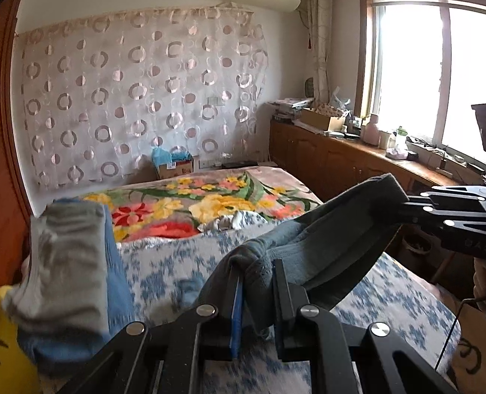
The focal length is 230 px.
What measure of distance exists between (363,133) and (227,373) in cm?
192.2

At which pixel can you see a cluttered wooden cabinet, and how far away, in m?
(357, 153), 1.494 m

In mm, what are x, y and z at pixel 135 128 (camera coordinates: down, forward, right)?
(-608, 1828, -943)

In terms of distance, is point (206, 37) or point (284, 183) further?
point (206, 37)

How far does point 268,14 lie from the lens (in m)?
1.805

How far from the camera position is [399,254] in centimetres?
127.7

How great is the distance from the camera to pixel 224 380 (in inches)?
8.61

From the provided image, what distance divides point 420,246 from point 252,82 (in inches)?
80.24

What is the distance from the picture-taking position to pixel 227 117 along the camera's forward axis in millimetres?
2136

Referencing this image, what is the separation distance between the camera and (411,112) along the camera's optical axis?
4.761ft

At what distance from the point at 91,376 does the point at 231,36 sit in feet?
7.666

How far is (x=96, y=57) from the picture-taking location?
1.359 metres

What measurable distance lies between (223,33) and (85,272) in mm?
2204

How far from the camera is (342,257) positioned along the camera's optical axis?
14.4 cm

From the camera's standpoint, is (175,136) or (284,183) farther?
(175,136)

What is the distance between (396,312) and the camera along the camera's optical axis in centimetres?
28.8

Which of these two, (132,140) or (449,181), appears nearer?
(449,181)

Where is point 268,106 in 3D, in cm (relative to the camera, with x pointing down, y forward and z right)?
(-94.6, 228.0, 25.2)
